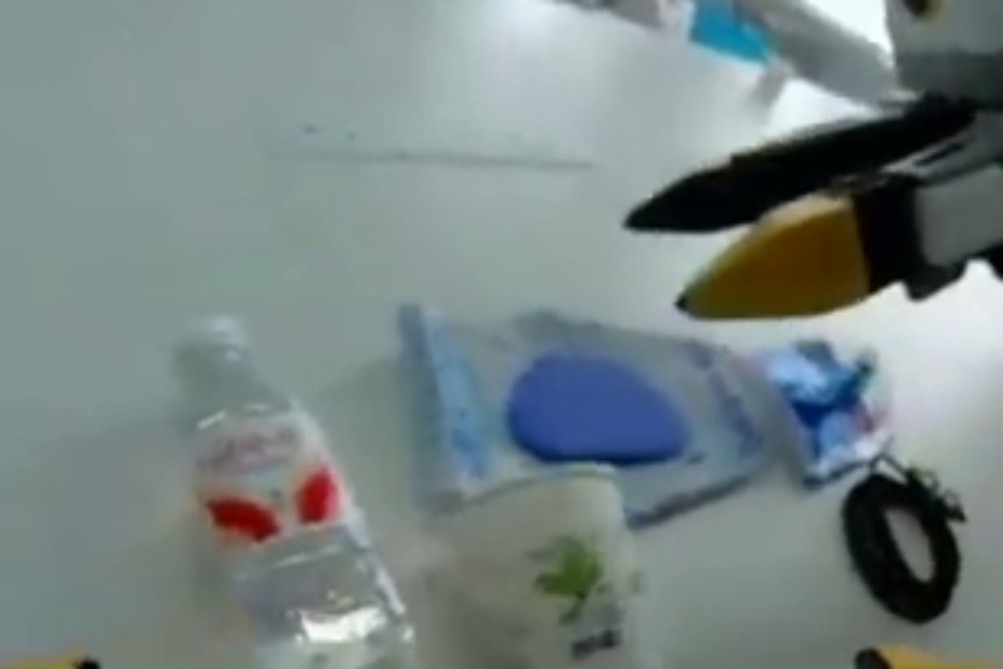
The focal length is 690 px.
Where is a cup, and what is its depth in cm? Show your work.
Position in the image: (540, 573)
Edge pixels: (464, 617), (637, 560)
Apparent size = √((637 − 464)² + (617 − 560)²) = 182 px
True size ≈ 6.4 cm
Depth = focal length × true size / apparent size = 690 × 6.4 / 182 = 24.3 cm
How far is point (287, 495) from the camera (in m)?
0.215
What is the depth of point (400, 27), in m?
0.733
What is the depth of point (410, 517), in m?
0.289
